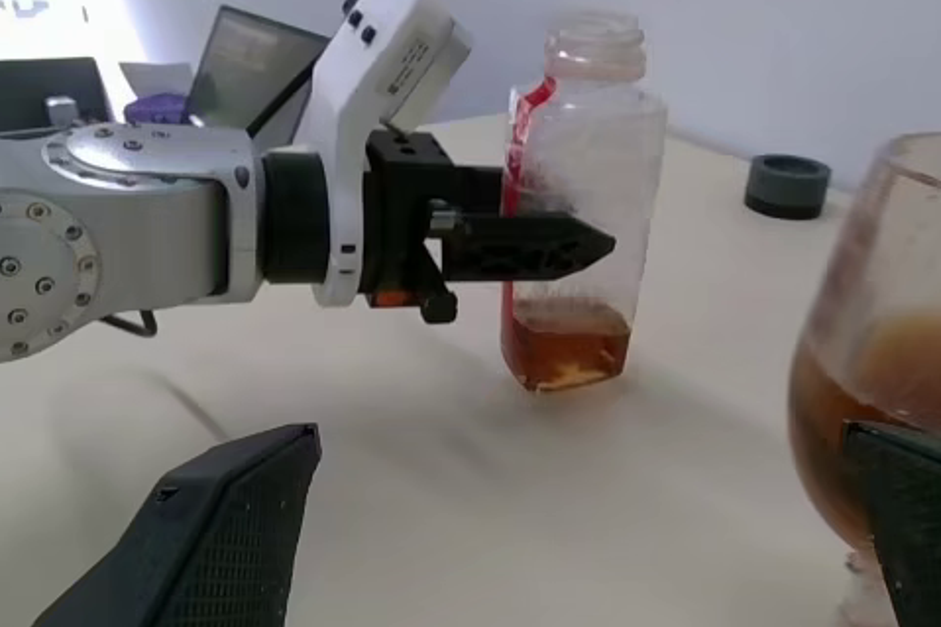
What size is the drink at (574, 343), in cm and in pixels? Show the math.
Physical size ~ 6.3 cm
Opposite edges: (501, 343), (627, 343)
Size in the image = 627 - 501 = 126 px
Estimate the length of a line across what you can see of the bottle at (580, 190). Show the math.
Physical size ~ 16.8 cm
Opposite edges: (560, 387), (599, 12)
Size in the image = sqrt((599 - 560)**2 + (387 - 12)**2) = 377 px
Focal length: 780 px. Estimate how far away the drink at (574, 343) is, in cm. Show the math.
Distance from the camera = focal length * physical size / size in the image = 780 * 6.3 / 126 = 39.0 cm
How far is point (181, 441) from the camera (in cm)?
34.1
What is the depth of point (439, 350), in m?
0.419
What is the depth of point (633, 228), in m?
0.338
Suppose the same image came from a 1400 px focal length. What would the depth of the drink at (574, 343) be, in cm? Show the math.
Distance from the camera = focal length * physical size / size in the image = 1400 * 6.3 / 126 = 70.0 cm
